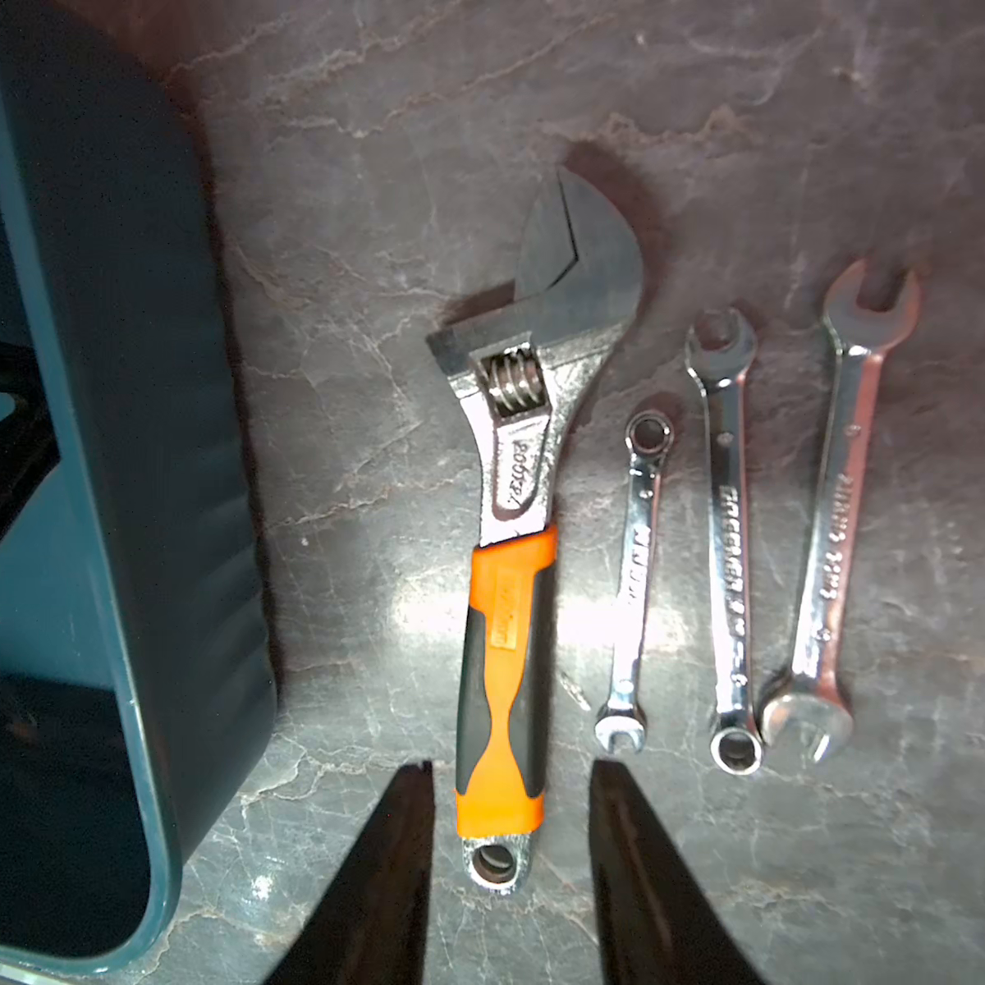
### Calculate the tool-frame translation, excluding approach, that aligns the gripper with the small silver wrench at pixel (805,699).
right 8.1 centimetres and down 2.8 centimetres

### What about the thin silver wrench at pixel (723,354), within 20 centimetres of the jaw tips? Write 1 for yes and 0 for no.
1

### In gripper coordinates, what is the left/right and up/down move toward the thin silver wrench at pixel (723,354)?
right 5.3 centimetres and up 5.4 centimetres

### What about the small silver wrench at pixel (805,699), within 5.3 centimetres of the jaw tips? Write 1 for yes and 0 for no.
0

